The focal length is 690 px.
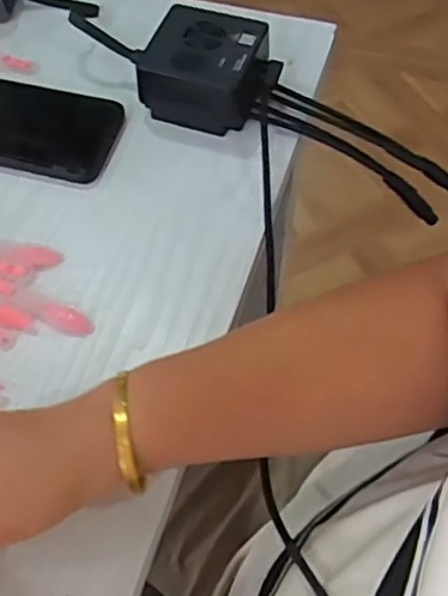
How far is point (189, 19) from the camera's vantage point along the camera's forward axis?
0.49 metres

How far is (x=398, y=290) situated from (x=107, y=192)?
0.22m

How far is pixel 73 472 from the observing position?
0.999 ft

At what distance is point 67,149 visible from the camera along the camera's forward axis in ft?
1.60

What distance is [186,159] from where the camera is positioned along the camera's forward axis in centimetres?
48.6

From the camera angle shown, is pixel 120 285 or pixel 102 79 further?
pixel 102 79

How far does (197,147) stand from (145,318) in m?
0.14

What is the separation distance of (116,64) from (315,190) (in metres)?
0.92

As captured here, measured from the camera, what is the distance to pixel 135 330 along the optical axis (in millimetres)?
419

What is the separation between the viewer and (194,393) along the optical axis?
33.2cm

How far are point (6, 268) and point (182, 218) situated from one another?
0.402 ft

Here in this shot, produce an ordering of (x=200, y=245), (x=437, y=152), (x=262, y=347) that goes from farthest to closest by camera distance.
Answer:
(x=437, y=152)
(x=200, y=245)
(x=262, y=347)

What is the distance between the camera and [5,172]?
1.572ft

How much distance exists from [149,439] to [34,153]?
0.859 ft

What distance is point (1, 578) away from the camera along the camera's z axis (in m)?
0.35

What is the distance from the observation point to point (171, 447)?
32.0cm

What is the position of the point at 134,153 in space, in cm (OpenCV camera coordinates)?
(-6.6, -10.6, 48.8)

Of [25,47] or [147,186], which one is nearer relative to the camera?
[147,186]

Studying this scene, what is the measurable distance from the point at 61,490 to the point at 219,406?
80 millimetres

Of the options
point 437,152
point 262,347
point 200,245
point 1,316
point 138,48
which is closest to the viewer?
point 262,347

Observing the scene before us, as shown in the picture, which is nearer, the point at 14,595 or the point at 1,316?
the point at 14,595

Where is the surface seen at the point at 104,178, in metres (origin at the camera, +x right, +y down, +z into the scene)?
(-0.086, -0.086, 0.480)

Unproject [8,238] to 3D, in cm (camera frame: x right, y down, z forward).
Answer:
(-14.3, -4.0, 44.4)
